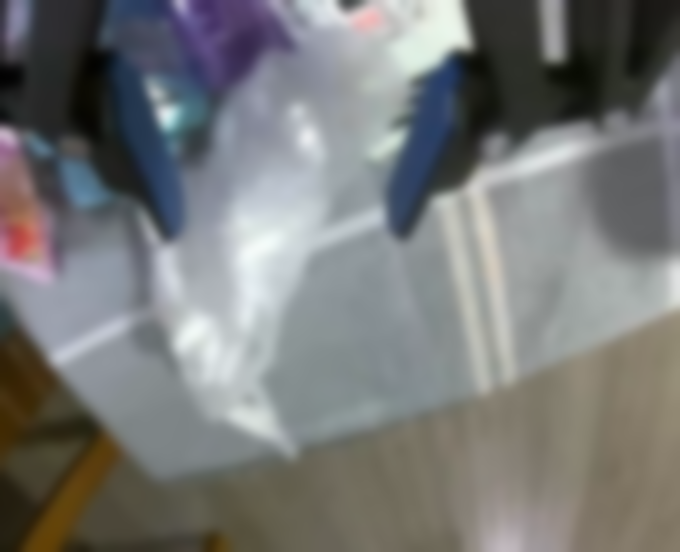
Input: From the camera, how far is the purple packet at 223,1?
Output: 12.4 cm.
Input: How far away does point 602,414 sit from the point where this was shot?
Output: 53.7 cm.
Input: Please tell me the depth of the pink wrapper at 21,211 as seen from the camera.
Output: 14.7 cm.
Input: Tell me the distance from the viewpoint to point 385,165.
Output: 17.4 cm.
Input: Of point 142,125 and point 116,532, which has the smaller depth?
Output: Point 142,125.
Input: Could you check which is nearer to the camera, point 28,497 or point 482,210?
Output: Point 482,210.
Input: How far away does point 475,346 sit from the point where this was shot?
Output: 20.7 cm.
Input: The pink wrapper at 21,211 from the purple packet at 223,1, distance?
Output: 12.0 cm.
